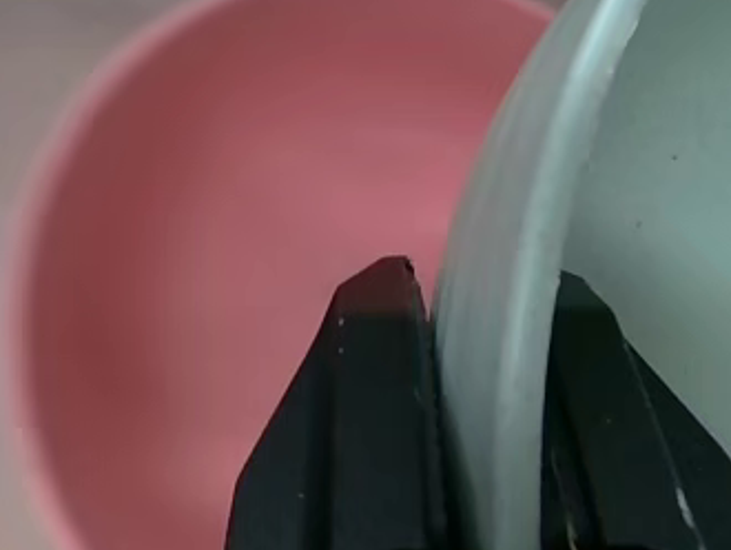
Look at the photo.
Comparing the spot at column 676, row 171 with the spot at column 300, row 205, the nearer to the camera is the spot at column 676, row 171.
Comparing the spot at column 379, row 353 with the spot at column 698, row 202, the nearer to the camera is the spot at column 379, row 353.
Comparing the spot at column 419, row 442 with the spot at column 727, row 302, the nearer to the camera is the spot at column 419, row 442.
